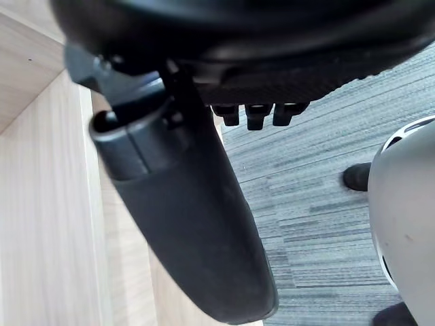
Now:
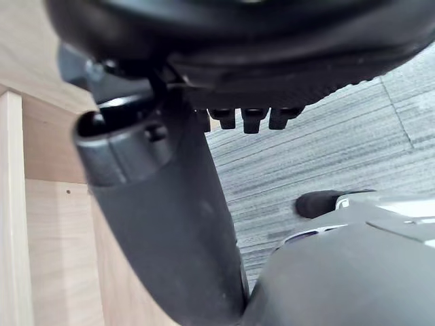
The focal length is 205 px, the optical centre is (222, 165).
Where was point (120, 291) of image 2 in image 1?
hidden
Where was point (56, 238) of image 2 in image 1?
[110, 203]
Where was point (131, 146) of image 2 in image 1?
moved
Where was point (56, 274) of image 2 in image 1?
[111, 234]
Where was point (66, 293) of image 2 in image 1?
[120, 251]
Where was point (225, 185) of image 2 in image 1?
[266, 158]
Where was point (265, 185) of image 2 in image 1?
[309, 157]
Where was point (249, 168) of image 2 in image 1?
[291, 140]
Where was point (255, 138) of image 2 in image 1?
hidden
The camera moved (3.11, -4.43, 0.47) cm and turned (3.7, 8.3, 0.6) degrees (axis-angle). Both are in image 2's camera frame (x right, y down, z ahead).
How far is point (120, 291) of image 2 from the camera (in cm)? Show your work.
Same point in image 1: hidden, so can't triangulate
Depth by eye ≈ 62.9 cm
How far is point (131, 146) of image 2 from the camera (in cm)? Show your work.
Same point in image 1: it moved, so can't triangulate
Depth by eye ≈ 4.6 cm
